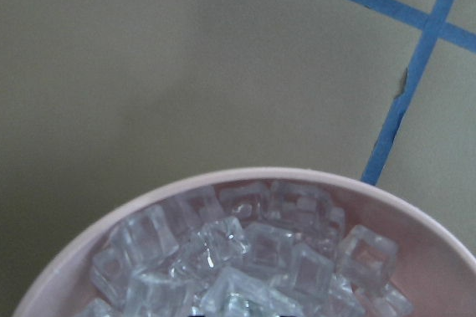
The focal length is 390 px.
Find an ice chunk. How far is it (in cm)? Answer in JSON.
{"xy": [243, 201], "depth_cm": 18.6}
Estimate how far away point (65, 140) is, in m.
0.22
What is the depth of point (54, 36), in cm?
21.8
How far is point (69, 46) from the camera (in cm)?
21.9
